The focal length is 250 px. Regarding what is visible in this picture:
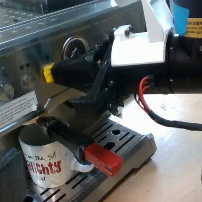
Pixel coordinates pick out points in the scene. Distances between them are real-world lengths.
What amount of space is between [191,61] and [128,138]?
1.024 ft

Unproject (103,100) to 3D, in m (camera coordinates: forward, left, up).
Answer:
(0.249, -0.002, 0.000)

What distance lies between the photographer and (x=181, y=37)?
238mm

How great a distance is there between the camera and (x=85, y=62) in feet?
0.906

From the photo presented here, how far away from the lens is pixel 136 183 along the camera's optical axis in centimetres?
49.5

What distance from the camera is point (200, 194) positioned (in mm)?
459

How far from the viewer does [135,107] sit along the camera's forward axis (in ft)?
2.382

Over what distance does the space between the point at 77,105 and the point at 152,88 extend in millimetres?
82

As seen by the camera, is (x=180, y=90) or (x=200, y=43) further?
(x=180, y=90)

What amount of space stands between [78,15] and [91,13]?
0.020 m

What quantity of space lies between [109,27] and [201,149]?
0.352m

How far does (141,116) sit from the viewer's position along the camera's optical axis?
685 mm

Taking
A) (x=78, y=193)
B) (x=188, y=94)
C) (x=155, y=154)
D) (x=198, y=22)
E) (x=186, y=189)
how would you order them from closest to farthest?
(x=198, y=22) < (x=78, y=193) < (x=186, y=189) < (x=155, y=154) < (x=188, y=94)

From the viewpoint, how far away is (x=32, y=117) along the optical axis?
12.40 inches

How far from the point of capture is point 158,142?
1.932 ft

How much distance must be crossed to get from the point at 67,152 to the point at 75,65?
18.7 cm

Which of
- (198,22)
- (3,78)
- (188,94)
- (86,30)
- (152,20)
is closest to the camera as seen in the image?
(198,22)

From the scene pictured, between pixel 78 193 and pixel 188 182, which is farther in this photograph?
pixel 188 182

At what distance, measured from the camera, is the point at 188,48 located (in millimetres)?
234

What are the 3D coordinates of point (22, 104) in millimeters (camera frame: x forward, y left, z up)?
(297, 90, -5)

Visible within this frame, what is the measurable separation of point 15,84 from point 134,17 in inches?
8.70

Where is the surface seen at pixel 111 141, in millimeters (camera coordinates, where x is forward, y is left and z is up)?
(521, -23, -84)
